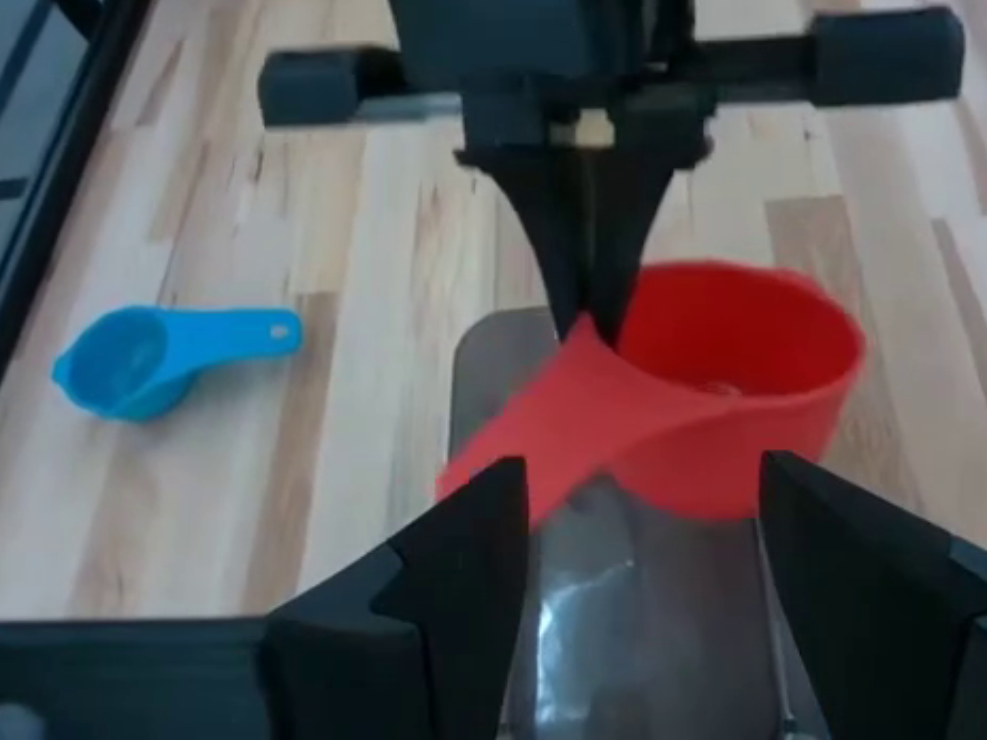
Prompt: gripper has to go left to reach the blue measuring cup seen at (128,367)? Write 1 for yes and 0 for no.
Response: 1

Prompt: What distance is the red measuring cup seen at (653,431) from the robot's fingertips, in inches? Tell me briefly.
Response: Approximately 2.4 inches.

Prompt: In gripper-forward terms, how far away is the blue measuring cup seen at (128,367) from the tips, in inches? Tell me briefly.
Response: Roughly 11.6 inches.

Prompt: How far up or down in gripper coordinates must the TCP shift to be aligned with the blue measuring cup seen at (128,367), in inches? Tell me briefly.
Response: Move 3.5 inches down.

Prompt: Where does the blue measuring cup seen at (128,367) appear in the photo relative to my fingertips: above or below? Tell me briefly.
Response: The blue measuring cup seen at (128,367) appears above the fingertips in the photo.

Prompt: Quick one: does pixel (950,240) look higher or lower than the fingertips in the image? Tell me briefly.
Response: Pixel (950,240) is higher in the image.

